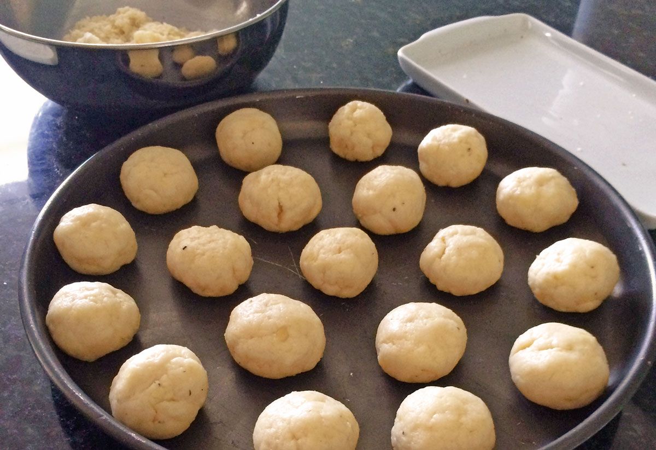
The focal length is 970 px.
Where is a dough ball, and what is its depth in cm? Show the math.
Location: (558, 365)
Edges: (511, 352), (607, 379)
Apparent size = sqrt((607 - 511)^2 + (379 - 352)^2) = 100 px
True size ≈ 4.4 cm
Depth = focal length * true size / apparent size = 970 * 4.4 / 100 = 42.7 cm
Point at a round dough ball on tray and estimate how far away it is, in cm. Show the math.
Location: (275, 335)
Edges: (227, 326), (324, 345)
Apparent size = sqrt((324 - 227)^2 + (345 - 326)^2) = 99 px
True size ≈ 4.5 cm
Depth = focal length * true size / apparent size = 970 * 4.5 / 99 = 44.1 cm
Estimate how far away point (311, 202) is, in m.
0.511
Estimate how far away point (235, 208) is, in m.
0.529
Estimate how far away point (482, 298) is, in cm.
48.7
